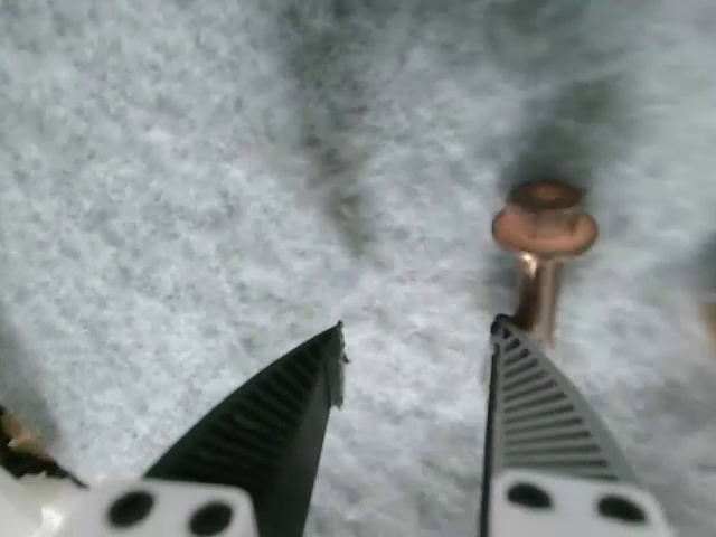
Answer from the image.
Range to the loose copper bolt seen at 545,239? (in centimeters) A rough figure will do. 11
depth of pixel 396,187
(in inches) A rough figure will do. 5
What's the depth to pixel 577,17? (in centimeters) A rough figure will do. 10
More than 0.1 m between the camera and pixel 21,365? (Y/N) Y
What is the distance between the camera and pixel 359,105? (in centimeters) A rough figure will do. 12
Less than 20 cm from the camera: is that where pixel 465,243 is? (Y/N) Y
